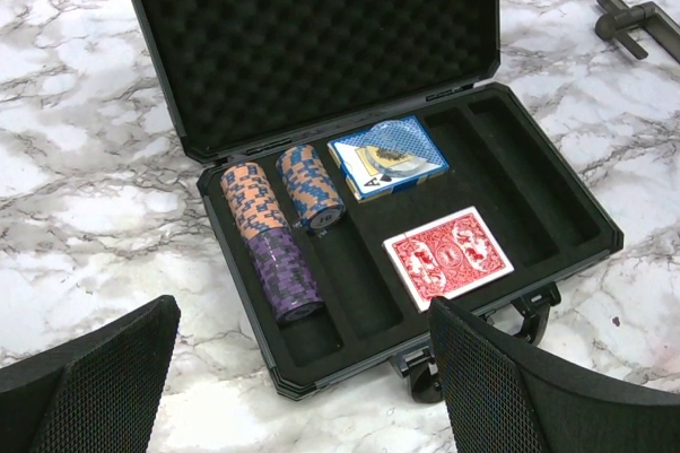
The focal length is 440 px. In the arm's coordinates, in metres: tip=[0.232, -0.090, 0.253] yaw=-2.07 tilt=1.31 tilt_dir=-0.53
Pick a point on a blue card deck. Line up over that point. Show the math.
Blue card deck: pixel (389, 158)
Where the gripper would land: (290, 386)
Error right in the picture ≈ 0.081 m
Error up in the picture ≈ 0.191 m
Picture right, in the arm's axes = (cos(yaw), sin(yaw)) = (cos(-2.07), sin(-2.07)) = (-0.479, -0.878)
Picture up, in the arm's axes = (-sin(yaw), cos(yaw)) = (0.878, -0.479)
Move = error right * picture right + error up * picture up = 0.081 * (-0.479, -0.878) + 0.191 * (0.878, -0.479) = (0.129, -0.163) m
Goal = tip + move = (0.232, -0.090) + (0.129, -0.163) = (0.361, -0.253) m
Length of the move = sqrt(0.129^2 + (-0.163)^2) = 0.208 m
Lined up already (within 0.02 m)? 0.208 >= 0.02, so no
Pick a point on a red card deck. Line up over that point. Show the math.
Red card deck: pixel (449, 255)
Where the gripper would land: (290, 386)
Error right in the picture ≈ 0.127 m
Error up in the picture ≈ 0.103 m
Picture right, in the arm's axes = (cos(yaw), sin(yaw)) = (cos(-2.07), sin(-2.07)) = (-0.479, -0.878)
Picture up, in the arm's axes = (-sin(yaw), cos(yaw)) = (0.878, -0.479)
Move = error right * picture right + error up * picture up = 0.127 * (-0.479, -0.878) + 0.103 * (0.878, -0.479) = (0.030, -0.161) m
Goal = tip + move = (0.232, -0.090) + (0.030, -0.161) = (0.262, -0.251) m
Length of the move = sqrt(0.030^2 + (-0.161)^2) = 0.164 m
Lined up already (within 0.02 m)? 0.164 >= 0.02, so no
